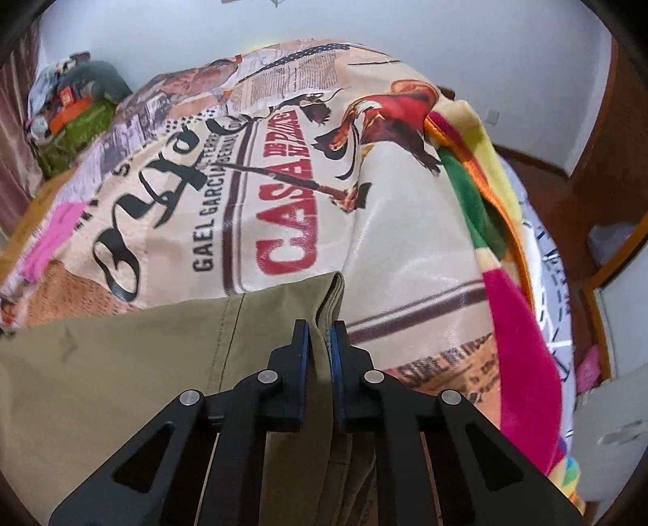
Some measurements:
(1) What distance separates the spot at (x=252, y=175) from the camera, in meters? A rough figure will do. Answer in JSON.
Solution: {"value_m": 0.17}
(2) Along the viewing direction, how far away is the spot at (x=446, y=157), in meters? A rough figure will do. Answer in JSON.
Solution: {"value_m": 0.20}
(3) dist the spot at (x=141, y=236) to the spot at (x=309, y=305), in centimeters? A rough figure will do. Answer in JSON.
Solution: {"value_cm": 12}
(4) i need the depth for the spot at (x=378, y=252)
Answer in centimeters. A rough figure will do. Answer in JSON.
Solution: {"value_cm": 13}
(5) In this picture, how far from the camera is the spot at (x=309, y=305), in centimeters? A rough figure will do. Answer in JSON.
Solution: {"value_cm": 12}
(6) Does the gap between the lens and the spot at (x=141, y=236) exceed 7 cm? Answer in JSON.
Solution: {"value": true}
